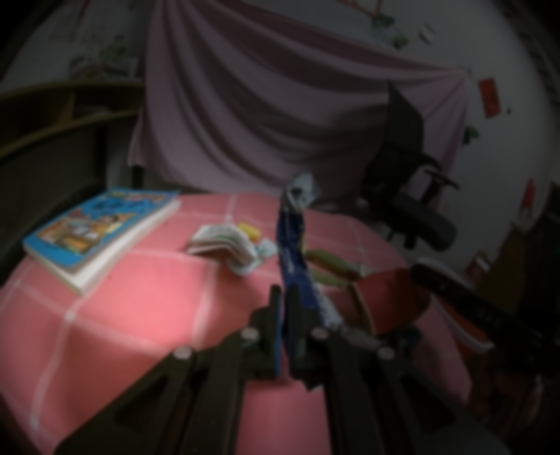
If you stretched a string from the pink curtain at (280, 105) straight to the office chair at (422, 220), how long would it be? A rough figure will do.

737 mm

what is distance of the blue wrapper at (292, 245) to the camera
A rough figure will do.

142 mm

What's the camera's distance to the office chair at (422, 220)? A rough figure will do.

624 mm

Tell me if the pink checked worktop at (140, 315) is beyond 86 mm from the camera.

yes

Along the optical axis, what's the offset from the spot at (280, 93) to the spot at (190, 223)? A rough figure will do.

-549 mm

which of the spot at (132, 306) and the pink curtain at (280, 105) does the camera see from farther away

the pink curtain at (280, 105)

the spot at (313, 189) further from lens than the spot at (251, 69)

no

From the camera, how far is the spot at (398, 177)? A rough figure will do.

633 mm

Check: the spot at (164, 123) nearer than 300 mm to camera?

no

